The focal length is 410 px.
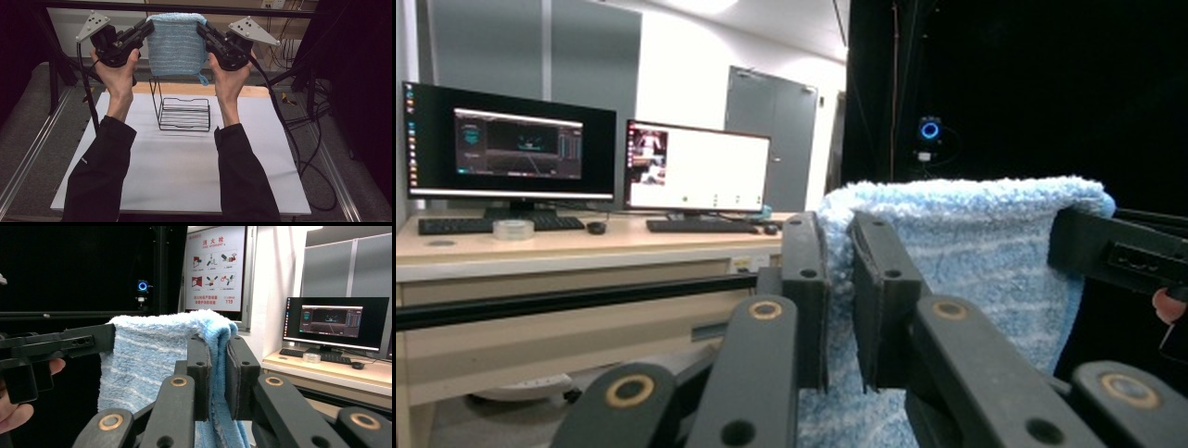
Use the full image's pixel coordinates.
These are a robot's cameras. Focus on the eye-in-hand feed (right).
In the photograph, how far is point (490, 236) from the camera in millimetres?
1212

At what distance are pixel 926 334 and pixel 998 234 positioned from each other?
9.9 cm

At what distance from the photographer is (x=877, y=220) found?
0.11m

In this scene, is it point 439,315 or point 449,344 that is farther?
point 449,344

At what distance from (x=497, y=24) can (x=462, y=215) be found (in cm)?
71.9

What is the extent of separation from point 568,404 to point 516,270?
790 mm

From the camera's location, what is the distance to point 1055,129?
3.692ft

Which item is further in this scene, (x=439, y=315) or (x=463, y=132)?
(x=463, y=132)

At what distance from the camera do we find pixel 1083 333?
3.552 ft

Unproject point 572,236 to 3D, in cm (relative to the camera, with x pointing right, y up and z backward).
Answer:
(-72.2, -3.9, -132.5)

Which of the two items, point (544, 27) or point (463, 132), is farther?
point (544, 27)

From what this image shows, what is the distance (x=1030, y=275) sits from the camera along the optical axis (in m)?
0.16

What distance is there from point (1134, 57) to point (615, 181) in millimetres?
1686

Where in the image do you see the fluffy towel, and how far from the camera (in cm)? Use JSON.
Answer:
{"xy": [976, 271], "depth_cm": 14.6}

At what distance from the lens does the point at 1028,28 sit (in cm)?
115.9

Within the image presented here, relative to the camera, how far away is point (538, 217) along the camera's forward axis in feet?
4.62

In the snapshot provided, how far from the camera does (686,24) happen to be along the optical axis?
4354 millimetres

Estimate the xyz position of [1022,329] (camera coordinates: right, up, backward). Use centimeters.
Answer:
(9.2, -4.2, -16.0)
